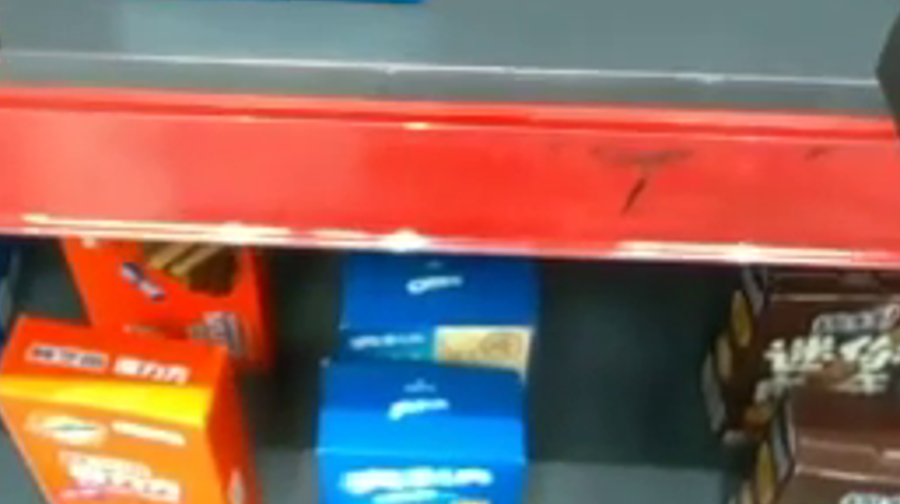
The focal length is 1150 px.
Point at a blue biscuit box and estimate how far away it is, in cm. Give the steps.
Position in the image: (421, 425)
Opposite edges: (320, 469), (523, 469)
Span in pixels = 523 - 320 = 203 px
True span: about 9.7 cm
Depth = focal length * true span / span in pixels = 1150 * 9.7 / 203 = 55.0 cm
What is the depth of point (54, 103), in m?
0.31
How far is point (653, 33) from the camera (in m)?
0.31
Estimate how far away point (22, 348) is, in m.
0.55
